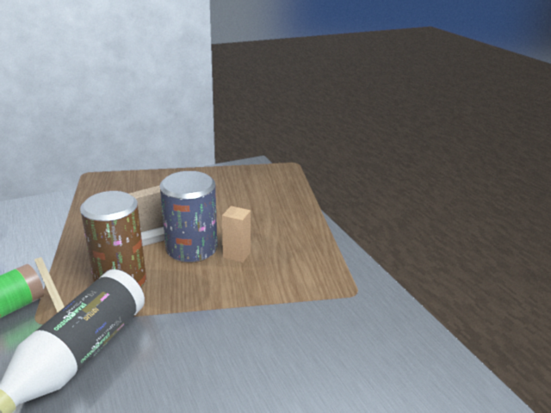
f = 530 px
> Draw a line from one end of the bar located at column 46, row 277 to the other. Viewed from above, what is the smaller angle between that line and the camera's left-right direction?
57 degrees
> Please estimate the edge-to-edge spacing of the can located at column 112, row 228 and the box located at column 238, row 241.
109 mm
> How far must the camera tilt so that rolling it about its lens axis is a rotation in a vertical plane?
30 degrees
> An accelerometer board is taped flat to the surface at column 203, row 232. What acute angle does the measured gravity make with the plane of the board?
0 degrees
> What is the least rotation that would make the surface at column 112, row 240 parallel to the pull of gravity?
0 degrees
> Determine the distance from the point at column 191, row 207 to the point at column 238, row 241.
82 mm
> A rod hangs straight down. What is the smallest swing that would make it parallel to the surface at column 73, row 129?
0 degrees
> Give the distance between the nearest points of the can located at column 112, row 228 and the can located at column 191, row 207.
45 mm
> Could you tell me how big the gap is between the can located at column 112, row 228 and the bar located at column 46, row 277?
42 mm
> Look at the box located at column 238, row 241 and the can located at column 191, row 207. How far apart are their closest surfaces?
14 mm
